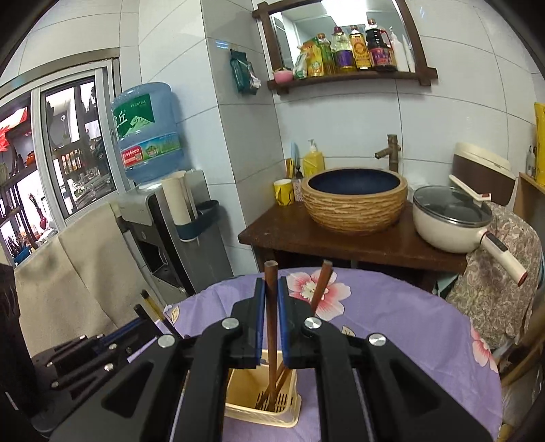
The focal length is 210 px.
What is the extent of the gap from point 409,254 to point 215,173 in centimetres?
73.0

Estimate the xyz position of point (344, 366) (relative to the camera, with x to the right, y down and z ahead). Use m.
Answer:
(0.023, 0.043, 0.053)

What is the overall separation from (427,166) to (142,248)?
1349 millimetres

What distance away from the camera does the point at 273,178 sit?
968 millimetres

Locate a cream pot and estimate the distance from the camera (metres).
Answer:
(450, 218), 0.385 metres

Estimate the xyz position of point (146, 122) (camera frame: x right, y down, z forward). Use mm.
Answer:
(-442, -380, 564)

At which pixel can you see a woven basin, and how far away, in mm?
(354, 201), 536 mm

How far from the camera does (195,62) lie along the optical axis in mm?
549

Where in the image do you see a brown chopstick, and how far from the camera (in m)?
(271, 272), 0.122 m

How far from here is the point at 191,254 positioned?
79.7 cm

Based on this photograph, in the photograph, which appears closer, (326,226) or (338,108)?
(326,226)

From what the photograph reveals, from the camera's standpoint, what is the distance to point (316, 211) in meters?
0.64

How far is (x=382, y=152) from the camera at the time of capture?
0.68 m

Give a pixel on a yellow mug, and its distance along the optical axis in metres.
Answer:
[283, 192], 0.933 metres

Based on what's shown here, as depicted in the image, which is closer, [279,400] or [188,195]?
[279,400]

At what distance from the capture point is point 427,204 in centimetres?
46.5

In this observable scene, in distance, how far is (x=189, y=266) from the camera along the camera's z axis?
2.610ft

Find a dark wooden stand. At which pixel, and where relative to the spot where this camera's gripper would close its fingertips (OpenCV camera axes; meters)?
(341, 238), offset (0.216, -0.011, 0.505)

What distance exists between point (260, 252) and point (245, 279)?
1.280 ft

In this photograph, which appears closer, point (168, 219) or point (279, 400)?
point (279, 400)

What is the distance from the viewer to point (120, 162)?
766 millimetres

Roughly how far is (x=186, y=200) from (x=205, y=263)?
0.34 metres
